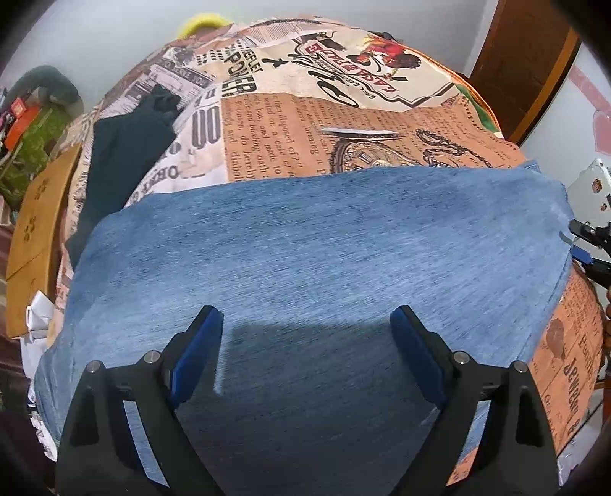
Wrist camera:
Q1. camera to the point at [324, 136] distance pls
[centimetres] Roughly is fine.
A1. 22

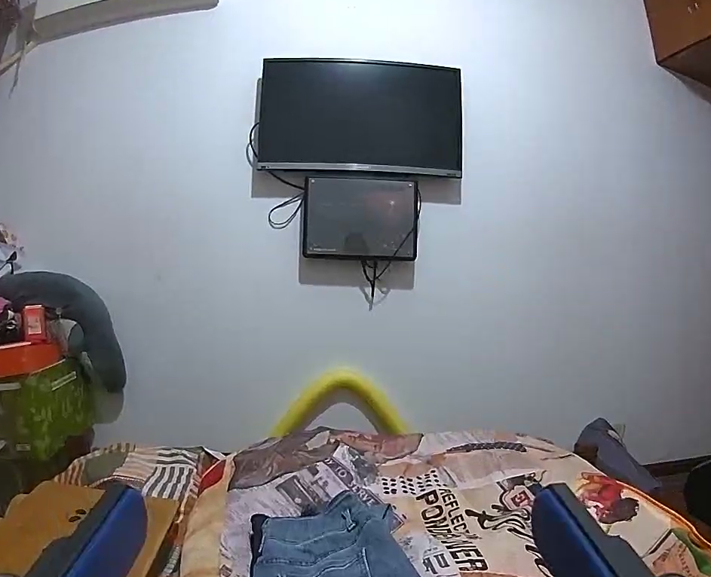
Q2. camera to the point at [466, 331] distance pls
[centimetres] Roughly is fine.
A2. 172

